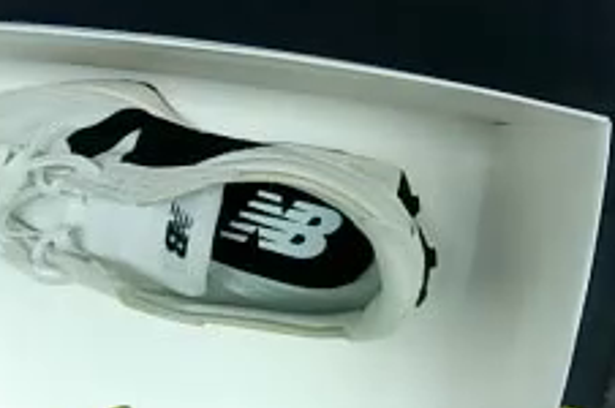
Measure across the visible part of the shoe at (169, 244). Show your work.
True span ≈ 8.7 cm
Edges: (149, 312), (203, 133)
Span in the image = √((203 − 149)² + (312 − 133)²) = 187 px
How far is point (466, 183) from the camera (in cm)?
33.1
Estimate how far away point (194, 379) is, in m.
0.34
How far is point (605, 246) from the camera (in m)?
0.34
